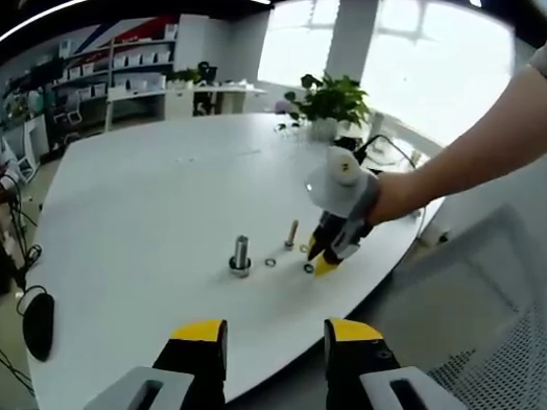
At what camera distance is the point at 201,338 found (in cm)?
7.9

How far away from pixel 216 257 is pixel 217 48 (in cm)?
534.6

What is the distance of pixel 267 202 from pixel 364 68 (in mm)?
2764

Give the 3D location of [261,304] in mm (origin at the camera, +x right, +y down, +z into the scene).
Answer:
(-17, 143, 297)

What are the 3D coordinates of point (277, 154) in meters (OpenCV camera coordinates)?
(0.014, -0.184, 0.799)

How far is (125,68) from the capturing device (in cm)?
316.3

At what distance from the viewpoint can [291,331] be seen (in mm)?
267

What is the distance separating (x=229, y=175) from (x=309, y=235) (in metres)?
0.292

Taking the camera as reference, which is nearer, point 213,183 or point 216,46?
point 213,183

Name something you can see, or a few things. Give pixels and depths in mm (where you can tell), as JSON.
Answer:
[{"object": "black mouse", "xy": [39, 323]}, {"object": "stud", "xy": [240, 252], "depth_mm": 315}, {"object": "potted plant", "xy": [326, 99], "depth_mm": 956}]

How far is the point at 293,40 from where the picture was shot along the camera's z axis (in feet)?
9.786

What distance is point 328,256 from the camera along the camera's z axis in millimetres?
324

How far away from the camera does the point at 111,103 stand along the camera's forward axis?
209.2cm

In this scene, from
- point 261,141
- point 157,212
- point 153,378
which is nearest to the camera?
point 153,378

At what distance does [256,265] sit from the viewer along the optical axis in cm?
35.6

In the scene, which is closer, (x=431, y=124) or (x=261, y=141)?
(x=261, y=141)

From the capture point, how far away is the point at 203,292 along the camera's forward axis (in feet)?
0.971

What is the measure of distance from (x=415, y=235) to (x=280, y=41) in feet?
13.263
